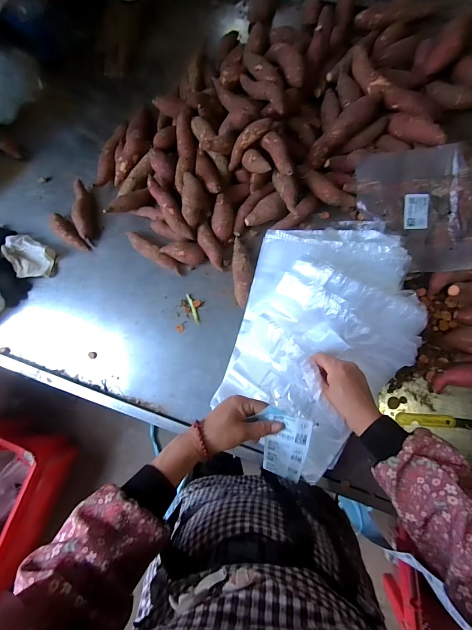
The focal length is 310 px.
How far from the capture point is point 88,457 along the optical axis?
55.18 inches

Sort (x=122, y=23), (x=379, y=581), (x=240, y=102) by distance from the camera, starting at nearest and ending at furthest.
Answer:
(x=240, y=102) → (x=122, y=23) → (x=379, y=581)

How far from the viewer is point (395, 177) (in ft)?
1.78

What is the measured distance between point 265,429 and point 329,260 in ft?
0.90

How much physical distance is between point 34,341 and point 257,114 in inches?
24.88

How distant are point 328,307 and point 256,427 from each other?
0.20 meters

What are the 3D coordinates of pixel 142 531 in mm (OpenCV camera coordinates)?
(-99, 228, 324)

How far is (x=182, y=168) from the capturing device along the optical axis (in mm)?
594

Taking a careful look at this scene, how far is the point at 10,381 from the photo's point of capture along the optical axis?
127.2 cm

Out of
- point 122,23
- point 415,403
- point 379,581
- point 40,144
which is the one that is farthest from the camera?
point 379,581

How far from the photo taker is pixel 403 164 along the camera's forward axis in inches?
21.10

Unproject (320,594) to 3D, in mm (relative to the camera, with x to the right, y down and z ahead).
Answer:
(83, 275, 303)

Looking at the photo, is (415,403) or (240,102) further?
(240,102)

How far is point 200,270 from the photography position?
609 millimetres

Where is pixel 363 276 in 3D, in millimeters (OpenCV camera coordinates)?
(207, -63, 502)

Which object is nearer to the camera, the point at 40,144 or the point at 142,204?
the point at 142,204

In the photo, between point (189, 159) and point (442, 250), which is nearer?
point (442, 250)

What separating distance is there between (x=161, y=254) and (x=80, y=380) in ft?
0.95

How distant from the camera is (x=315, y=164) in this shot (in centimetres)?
58.2

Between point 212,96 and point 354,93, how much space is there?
0.27 m

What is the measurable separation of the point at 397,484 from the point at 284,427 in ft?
0.47

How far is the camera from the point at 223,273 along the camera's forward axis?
1.987ft

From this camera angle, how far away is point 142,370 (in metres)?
0.59
